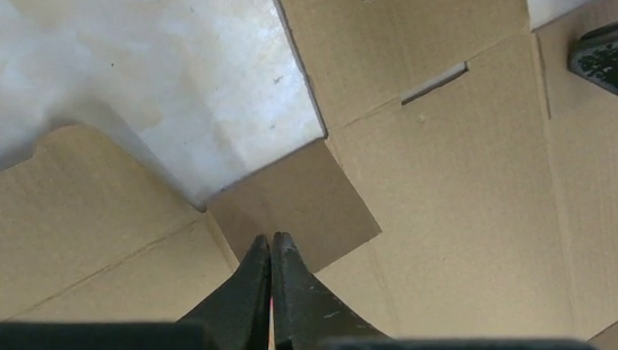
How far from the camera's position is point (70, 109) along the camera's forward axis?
137 millimetres

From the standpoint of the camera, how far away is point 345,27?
16.3 centimetres

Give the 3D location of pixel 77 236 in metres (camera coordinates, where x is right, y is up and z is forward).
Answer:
(-0.072, -0.019, 0.147)

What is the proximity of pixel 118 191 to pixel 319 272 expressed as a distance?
3.18 inches

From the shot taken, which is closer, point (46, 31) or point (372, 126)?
point (46, 31)

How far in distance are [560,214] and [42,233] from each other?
8.48 inches

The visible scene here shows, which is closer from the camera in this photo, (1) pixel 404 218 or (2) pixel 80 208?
(2) pixel 80 208

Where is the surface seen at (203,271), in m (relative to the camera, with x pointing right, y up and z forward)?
(-0.037, -0.033, 0.168)

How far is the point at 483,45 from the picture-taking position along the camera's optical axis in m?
0.187

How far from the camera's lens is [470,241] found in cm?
21.3

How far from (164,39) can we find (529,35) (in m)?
0.138

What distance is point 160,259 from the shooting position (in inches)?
6.31

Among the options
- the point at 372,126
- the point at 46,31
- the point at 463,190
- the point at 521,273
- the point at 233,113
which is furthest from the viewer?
the point at 521,273

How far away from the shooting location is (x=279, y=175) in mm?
168

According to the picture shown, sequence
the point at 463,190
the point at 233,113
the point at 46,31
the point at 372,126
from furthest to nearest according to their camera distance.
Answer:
the point at 463,190, the point at 372,126, the point at 233,113, the point at 46,31

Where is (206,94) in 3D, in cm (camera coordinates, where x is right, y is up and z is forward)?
(-3.2, 2.5, 15.1)

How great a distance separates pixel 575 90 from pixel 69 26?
0.195m

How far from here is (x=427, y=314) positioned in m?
0.216

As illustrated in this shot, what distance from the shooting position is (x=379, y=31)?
168mm

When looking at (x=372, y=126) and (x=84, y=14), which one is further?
(x=372, y=126)

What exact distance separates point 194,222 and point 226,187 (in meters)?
0.016

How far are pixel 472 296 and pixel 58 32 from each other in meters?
0.194

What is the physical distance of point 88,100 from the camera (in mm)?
138
